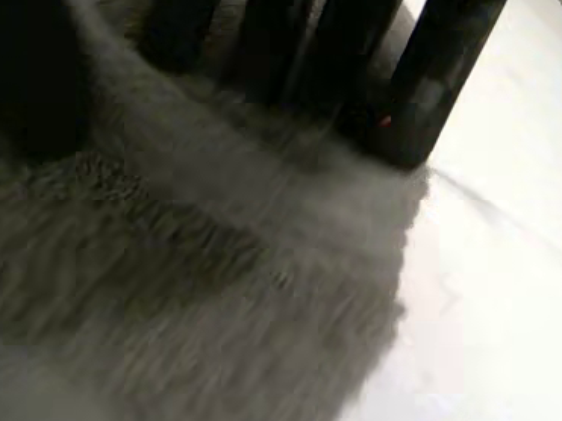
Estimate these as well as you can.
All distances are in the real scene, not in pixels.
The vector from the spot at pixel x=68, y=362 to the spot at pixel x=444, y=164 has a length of 18.2 cm.
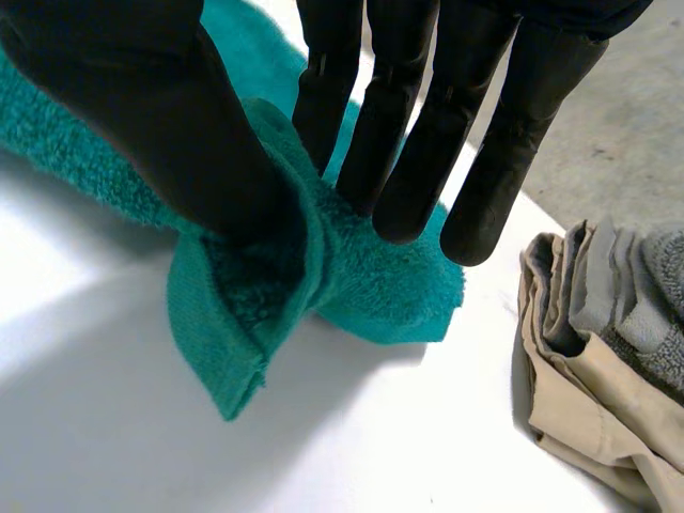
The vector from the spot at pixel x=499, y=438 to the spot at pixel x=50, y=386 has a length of 19.1 cm.
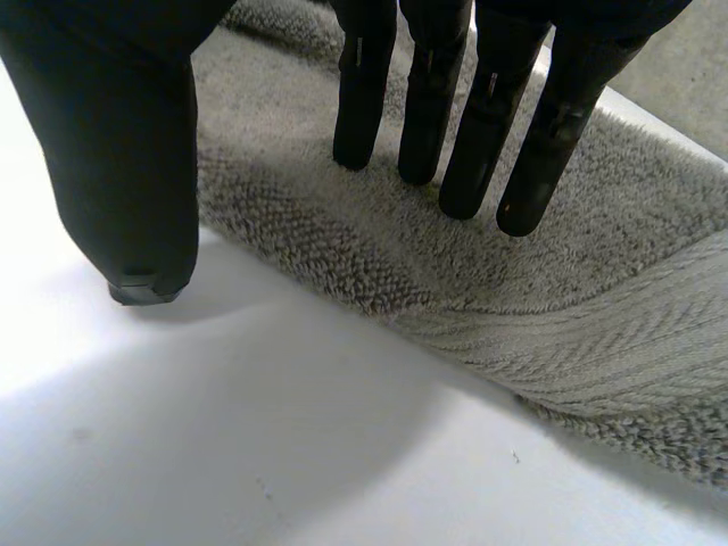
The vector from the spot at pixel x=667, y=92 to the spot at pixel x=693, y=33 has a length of 7.0 cm.
